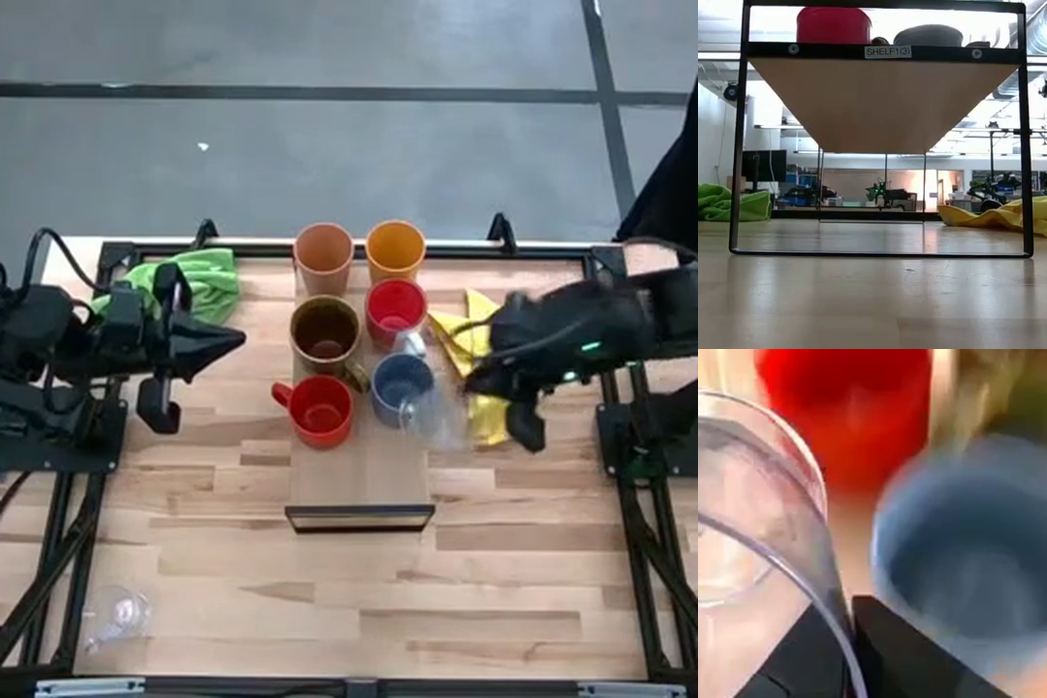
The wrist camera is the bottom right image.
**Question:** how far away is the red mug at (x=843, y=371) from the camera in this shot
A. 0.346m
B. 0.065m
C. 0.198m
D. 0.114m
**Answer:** A

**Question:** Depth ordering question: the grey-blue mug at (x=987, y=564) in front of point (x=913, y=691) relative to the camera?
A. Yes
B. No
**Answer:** B

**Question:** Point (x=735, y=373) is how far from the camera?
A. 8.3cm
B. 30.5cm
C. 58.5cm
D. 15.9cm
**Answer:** C

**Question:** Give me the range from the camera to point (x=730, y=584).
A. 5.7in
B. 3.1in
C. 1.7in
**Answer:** A

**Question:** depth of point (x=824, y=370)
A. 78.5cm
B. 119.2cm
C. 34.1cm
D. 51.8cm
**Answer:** C

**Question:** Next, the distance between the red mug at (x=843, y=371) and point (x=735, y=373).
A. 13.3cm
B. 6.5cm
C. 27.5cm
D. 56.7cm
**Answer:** C

